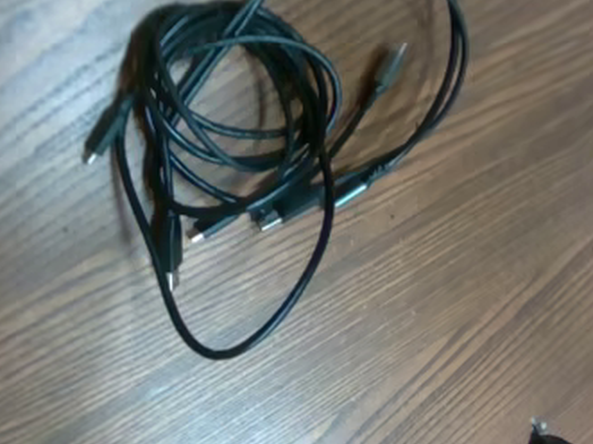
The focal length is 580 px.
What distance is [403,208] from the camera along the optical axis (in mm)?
374

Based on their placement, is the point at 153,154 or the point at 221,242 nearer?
the point at 153,154

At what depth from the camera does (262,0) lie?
312mm

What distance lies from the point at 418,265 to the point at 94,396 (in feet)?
0.706

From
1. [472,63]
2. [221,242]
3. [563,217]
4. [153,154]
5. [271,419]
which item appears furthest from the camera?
[563,217]

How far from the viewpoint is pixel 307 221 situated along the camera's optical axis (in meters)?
0.344

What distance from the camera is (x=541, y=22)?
15.99 inches

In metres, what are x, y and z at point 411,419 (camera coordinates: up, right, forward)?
(-0.135, 0.077, 0.398)

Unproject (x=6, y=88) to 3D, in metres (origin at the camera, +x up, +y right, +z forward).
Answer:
(0.063, -0.136, 0.264)

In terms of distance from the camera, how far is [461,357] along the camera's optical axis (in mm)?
412

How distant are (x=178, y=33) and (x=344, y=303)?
0.605 feet

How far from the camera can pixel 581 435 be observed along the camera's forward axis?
0.480 meters

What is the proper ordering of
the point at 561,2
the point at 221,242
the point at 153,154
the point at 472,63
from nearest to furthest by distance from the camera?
1. the point at 153,154
2. the point at 221,242
3. the point at 472,63
4. the point at 561,2

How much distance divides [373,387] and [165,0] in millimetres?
263

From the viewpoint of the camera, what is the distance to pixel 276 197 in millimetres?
327

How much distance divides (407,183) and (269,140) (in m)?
0.098

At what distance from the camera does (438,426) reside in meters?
0.410

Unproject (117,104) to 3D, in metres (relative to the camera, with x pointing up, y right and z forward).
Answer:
(0.059, -0.090, 0.288)

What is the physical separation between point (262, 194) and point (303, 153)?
34 mm

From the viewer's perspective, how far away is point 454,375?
0.410 meters

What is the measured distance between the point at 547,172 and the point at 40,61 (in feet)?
1.107

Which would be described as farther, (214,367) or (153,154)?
(214,367)

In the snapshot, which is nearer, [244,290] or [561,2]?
[244,290]
